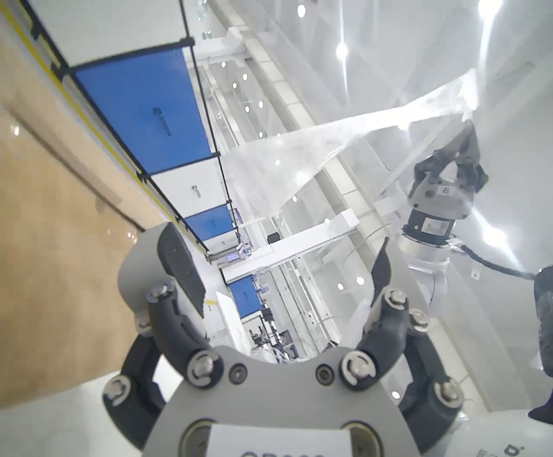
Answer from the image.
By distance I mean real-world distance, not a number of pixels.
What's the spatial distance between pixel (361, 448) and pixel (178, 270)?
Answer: I get 0.3 feet.
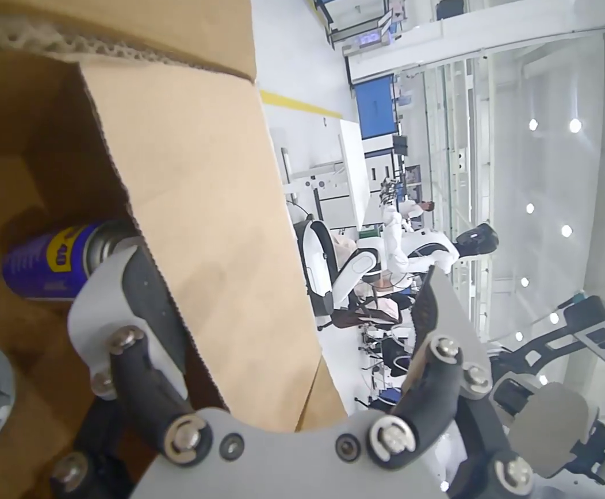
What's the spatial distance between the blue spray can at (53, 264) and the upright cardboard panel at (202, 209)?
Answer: I get 0.3 feet.
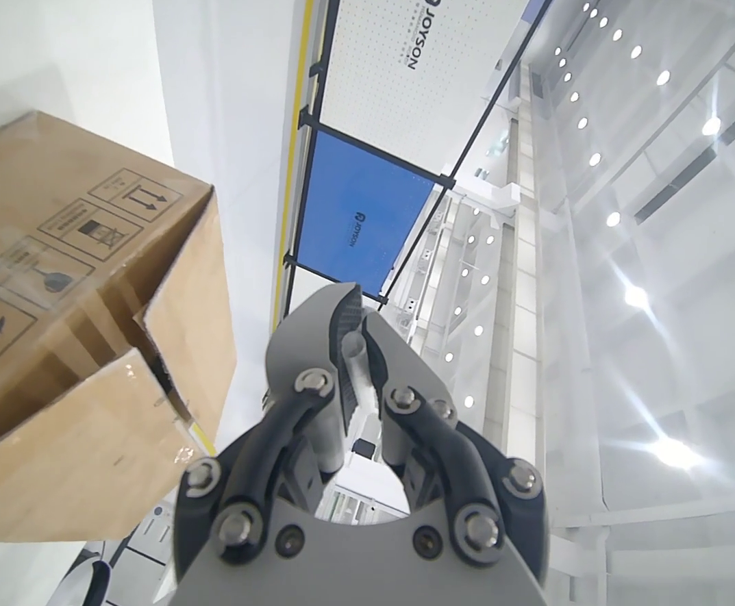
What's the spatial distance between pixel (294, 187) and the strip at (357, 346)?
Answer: I get 9.4 feet.
